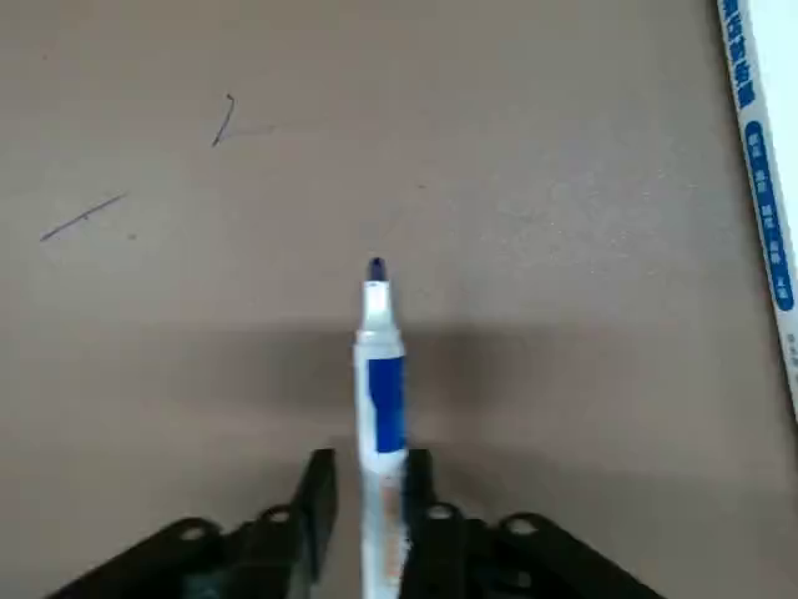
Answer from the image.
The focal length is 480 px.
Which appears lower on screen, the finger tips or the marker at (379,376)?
the finger tips
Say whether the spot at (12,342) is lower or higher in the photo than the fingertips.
higher
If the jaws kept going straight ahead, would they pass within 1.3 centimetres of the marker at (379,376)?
no
